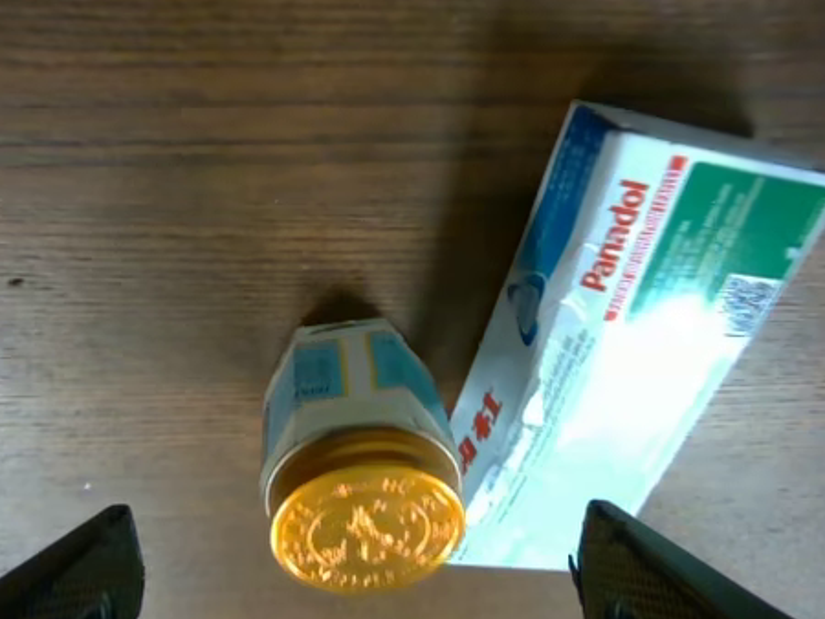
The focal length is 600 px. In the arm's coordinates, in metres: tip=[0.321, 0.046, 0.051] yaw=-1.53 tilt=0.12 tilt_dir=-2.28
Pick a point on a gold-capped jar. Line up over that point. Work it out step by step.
Gold-capped jar: pixel (360, 471)
Where the gripper would land: (357, 507)
Error right in the image: about 0.000 m
Error up in the image: about 0.007 m
Image right, in the arm's axes = (cos(yaw), sin(yaw)) = (cos(-1.53), sin(-1.53)) = (0.041, -0.999)
Image up, in the arm's axes = (-sin(yaw), cos(yaw)) = (0.999, 0.041)
Move = error right * image right + error up * image up = 0.000 * (0.041, -0.999) + 0.007 * (0.999, 0.041) = (0.007, 0.000) m
Goal = tip + move = (0.321, 0.046) + (0.007, 0.000) = (0.328, 0.046) m
Distance to move = sqrt(0.007^2 + 0.000^2) = 0.007 m
Lined up already (within 0.02 m)? 0.007 < 0.02, so yes
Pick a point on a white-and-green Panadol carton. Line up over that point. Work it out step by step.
White-and-green Panadol carton: pixel (682, 213)
Where the gripper would land: (357, 507)
Error right in the image: about 0.063 m
Error up in the image: about 0.040 m
Image right, in the arm's axes = (cos(yaw), sin(yaw)) = (cos(-1.53), sin(-1.53)) = (0.041, -0.999)
Image up, in the arm's axes = (-sin(yaw), cos(yaw)) = (0.999, 0.041)
Move = error right * image right + error up * image up = 0.063 * (0.041, -0.999) + 0.040 * (0.999, 0.041) = (0.043, -0.061) m
Goal = tip + move = (0.321, 0.046) + (0.043, -0.061) = (0.364, -0.015) m
Distance to move = sqrt(0.043^2 + (-0.061)^2) = 0.075 m
Lined up already (within 0.02 m)? 0.075 >= 0.02, so no
